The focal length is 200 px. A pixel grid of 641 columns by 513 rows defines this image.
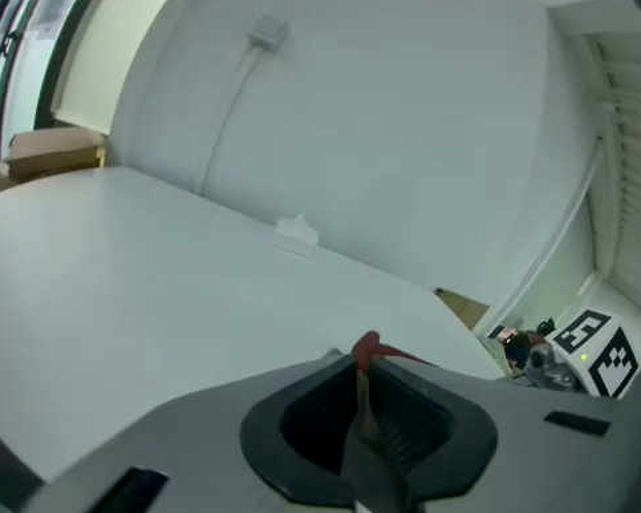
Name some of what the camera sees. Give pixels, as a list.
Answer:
- thin dark plate (374, 455)

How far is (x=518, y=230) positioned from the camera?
75.8 cm

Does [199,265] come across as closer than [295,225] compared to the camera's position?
Yes

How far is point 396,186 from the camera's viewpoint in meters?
0.615

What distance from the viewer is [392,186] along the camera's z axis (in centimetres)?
61.4

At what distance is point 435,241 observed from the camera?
727 mm

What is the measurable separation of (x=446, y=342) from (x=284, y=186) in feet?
2.007

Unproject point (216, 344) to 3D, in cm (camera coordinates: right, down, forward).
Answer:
(-11.9, 9.7, 20.9)

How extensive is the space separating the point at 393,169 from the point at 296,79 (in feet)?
1.285

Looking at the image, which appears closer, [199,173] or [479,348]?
[479,348]

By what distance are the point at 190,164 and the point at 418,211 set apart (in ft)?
2.483

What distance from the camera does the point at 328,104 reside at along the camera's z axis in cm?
49.1

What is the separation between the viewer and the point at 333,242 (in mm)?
684

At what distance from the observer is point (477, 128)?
52.4cm

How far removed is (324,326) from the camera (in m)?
0.308

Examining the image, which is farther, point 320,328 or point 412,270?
point 412,270

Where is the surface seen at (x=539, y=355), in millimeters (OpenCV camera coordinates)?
(212, 100, 113)

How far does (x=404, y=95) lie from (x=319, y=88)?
0.840 feet
